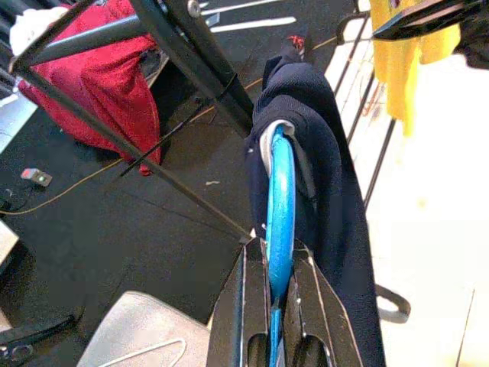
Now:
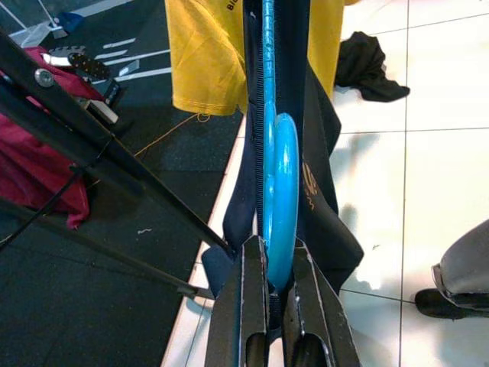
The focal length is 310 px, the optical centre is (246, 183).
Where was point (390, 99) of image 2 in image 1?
out of view
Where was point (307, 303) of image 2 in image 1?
on the gripper
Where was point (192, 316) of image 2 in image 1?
hidden
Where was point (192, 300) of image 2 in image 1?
hidden
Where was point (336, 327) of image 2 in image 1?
on the gripper
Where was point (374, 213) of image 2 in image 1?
[453, 194]
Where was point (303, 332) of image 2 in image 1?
on the gripper
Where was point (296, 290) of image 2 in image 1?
on the gripper
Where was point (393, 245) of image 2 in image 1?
[471, 231]
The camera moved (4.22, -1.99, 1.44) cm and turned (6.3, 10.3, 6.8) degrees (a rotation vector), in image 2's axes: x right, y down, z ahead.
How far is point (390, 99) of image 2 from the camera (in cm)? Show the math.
Match in image 1: out of view, so can't triangulate
Depth by eye ≈ 117.4 cm
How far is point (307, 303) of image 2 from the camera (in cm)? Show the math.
Match in image 1: it moves with the camera, so can't triangulate
Depth by eye ≈ 7.3 cm
